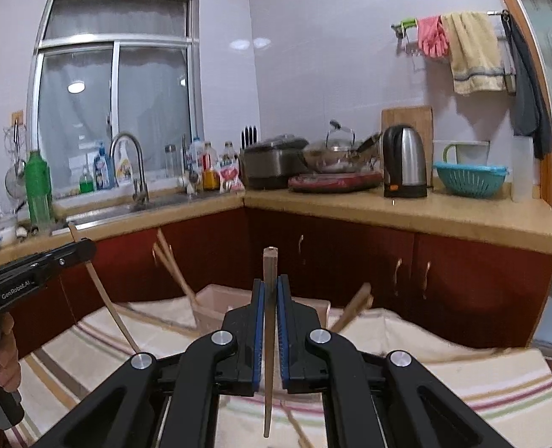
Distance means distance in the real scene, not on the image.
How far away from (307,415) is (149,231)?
76.5 cm

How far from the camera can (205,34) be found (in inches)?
53.99

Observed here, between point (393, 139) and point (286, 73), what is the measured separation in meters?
1.094

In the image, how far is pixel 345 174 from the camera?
2.991 feet

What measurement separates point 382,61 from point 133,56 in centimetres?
148.5

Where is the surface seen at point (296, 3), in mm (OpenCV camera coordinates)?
(140, -1416, 1216)

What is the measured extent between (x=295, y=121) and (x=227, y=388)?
1595 millimetres

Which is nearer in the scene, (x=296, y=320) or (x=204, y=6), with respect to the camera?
(x=296, y=320)

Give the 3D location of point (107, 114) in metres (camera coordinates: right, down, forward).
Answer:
(-1.001, -0.657, 1.211)

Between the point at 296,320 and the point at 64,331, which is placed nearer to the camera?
the point at 296,320

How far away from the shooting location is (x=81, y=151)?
3.779 ft

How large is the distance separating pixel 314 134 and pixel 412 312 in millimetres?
1120

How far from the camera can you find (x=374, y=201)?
0.722 m

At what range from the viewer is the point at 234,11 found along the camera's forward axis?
146.0cm

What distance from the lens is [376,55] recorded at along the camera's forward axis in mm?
993

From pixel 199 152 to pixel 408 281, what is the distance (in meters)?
1.225

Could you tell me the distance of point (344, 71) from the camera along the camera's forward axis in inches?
45.52

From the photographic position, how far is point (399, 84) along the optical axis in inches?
37.85

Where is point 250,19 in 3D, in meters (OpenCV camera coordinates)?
(-0.189, -1.597, 1.557)

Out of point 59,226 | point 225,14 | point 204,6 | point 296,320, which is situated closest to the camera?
point 296,320

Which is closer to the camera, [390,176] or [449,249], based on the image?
[449,249]

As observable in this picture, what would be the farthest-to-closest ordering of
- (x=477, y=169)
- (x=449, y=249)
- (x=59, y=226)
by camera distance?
(x=59, y=226)
(x=477, y=169)
(x=449, y=249)

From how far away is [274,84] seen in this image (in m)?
1.561
